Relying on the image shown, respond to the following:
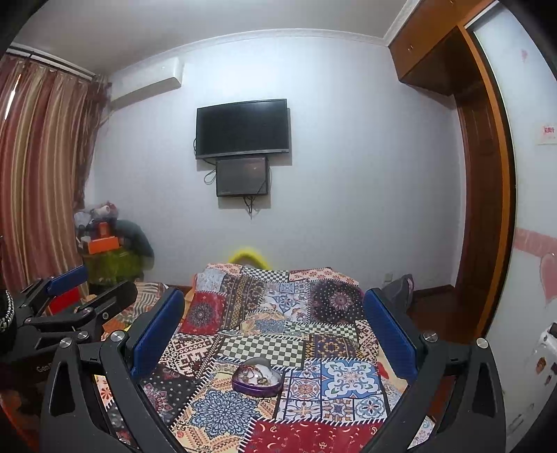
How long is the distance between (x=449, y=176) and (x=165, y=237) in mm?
2707

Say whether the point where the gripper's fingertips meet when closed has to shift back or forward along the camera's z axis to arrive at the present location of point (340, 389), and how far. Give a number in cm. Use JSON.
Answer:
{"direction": "forward", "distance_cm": 21.7}

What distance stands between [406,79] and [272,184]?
5.278 ft

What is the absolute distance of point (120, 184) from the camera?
171.5cm

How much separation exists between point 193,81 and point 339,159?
1470mm

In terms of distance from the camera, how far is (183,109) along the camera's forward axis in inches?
61.80

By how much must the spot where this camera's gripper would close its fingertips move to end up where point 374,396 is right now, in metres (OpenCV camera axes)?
(0.206, 0.297, 0.171)

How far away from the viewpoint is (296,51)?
4.603 ft

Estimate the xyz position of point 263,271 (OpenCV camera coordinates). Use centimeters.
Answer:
(-4.1, 20.8, 109.0)

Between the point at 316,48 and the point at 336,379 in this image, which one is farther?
the point at 316,48

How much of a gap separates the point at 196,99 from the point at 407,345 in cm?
202.6

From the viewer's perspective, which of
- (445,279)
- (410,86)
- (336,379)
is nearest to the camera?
(336,379)

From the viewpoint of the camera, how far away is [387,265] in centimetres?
166.2

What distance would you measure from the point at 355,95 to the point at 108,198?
254.3 centimetres

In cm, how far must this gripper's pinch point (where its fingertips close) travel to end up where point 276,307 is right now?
74.2

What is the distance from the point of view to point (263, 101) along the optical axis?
1.454m

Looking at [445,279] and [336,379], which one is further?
[445,279]

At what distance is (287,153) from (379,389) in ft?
5.138

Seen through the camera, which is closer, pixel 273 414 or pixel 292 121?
pixel 273 414

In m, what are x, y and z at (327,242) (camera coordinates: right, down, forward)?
(0.441, 0.096, 1.669)

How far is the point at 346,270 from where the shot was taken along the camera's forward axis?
169.8 centimetres

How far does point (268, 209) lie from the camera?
1.661 metres

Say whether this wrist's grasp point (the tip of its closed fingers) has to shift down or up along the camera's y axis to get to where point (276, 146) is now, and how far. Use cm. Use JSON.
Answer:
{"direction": "up", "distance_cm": 65.4}

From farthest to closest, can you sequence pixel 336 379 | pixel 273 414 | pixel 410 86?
pixel 410 86 > pixel 336 379 > pixel 273 414

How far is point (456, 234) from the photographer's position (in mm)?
1545

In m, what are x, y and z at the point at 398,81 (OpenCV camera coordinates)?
(1.170, -1.372, 1.363)

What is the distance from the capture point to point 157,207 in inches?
67.84
